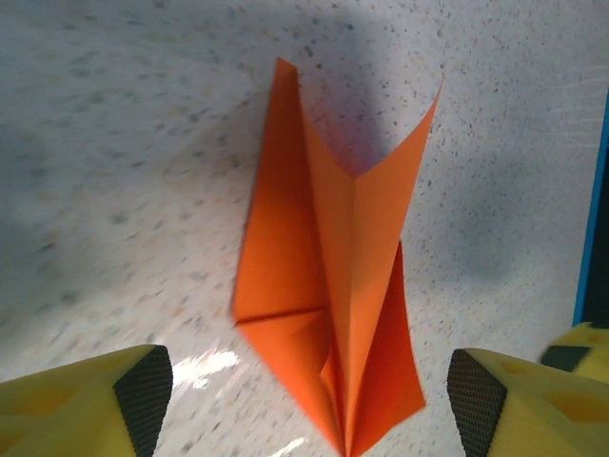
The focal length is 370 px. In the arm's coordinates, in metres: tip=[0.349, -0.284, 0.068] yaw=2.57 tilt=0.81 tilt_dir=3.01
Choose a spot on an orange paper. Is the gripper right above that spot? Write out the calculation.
Orange paper: pixel (320, 304)
Spot straight below the gripper: (202, 303)
Gap right in the picture ≈ 0.058 m
Gap up in the picture ≈ -0.014 m
Picture right, in the arm's axes = (cos(yaw), sin(yaw)) = (cos(2.57), sin(2.57)) = (-0.841, 0.541)
Picture up, in the arm's axes = (-sin(yaw), cos(yaw)) = (-0.541, -0.841)
Move = gap right × picture right + gap up × picture up = 0.058 × (-0.841, 0.541) + (-0.014) × (-0.541, -0.841) = (-0.041, 0.043) m
Target = tip + move = (0.349, -0.284) + (-0.041, 0.043) = (0.308, -0.241) m
Distance to move = √((-0.041)² + 0.043²) = 0.059 m
Lined up (within 0.02 m)? 0.059 ≥ 0.02, so no
